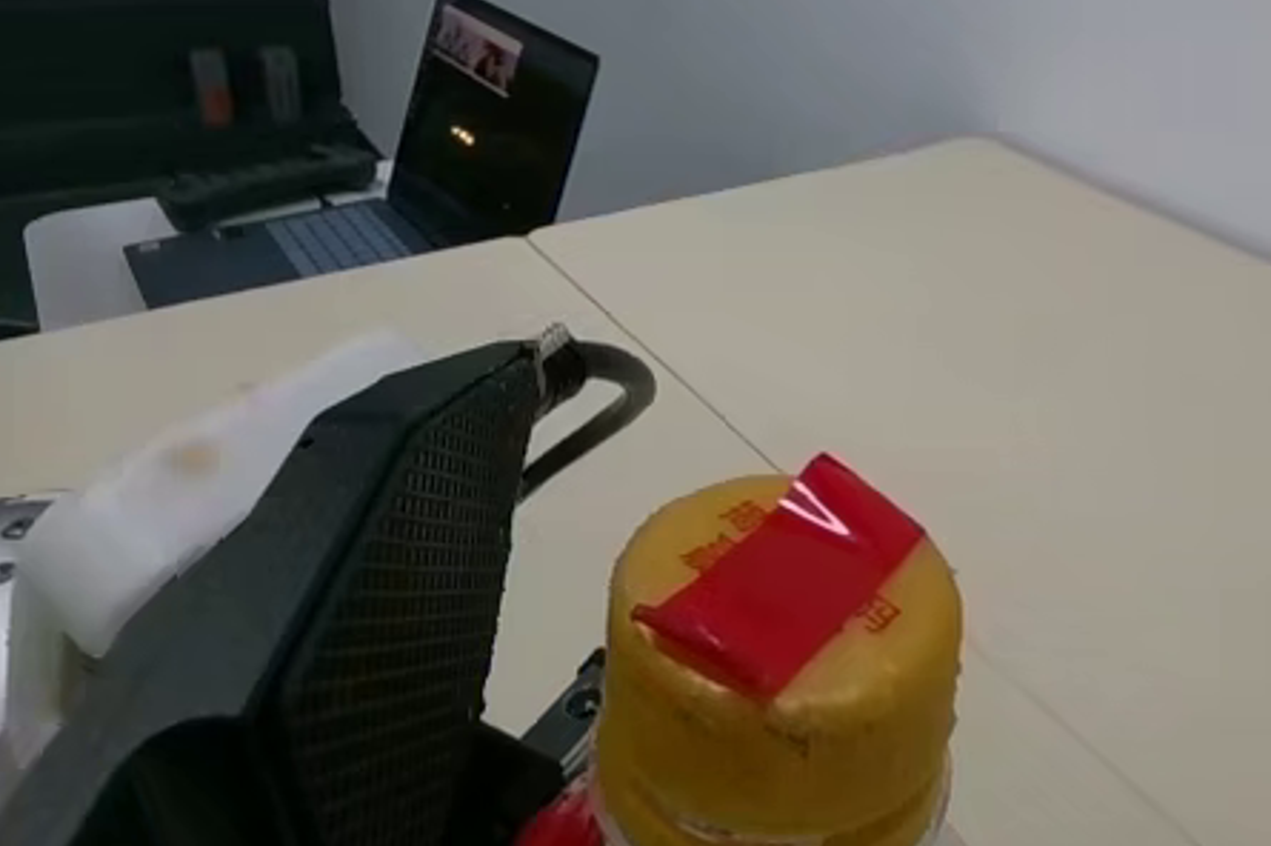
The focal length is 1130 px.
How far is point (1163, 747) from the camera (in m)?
0.35
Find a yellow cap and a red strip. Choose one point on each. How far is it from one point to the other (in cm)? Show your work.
Yellow cap: pixel (789, 798), depth ≈ 8.2 cm
Red strip: pixel (775, 598), depth ≈ 8.8 cm
Offset across the image ≈ 1.3 cm
Depth offset = 8.8 - 8.2 = 0.6 cm
Straight-line distance = √(offset across the image² + depth offset²) = √(1.3² + 0.6²) = 1.4 cm
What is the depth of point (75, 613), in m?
0.11
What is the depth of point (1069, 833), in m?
0.32
